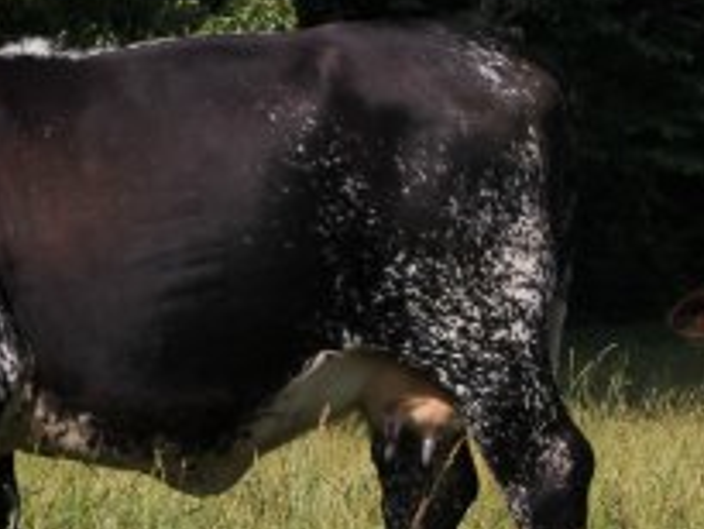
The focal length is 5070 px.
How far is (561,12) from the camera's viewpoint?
4869 centimetres

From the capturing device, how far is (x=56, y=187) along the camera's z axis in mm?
13918

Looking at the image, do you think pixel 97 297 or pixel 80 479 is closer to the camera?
pixel 97 297

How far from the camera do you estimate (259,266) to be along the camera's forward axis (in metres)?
13.8

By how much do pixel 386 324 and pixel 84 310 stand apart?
84cm

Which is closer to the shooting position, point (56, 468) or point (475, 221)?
point (475, 221)

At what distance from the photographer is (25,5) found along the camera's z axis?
29947mm

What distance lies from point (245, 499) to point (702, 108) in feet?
115

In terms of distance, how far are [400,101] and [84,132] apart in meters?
0.89

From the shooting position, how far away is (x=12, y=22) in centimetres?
3042

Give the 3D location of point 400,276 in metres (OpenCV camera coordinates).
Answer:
(0.13, 0.03, 13.93)

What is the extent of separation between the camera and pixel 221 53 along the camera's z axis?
47.0 feet

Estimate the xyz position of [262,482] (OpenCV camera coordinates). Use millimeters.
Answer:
(-358, 874, 20329)

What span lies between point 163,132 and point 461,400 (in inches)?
43.6

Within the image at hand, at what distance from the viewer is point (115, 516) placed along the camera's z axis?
58.2 ft

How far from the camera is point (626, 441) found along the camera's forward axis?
89.4ft

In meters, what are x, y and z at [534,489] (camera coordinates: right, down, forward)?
(0.50, 0.62, 13.92)

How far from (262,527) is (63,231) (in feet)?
11.8

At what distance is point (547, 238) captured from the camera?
561 inches

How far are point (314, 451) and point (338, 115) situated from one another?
431 inches
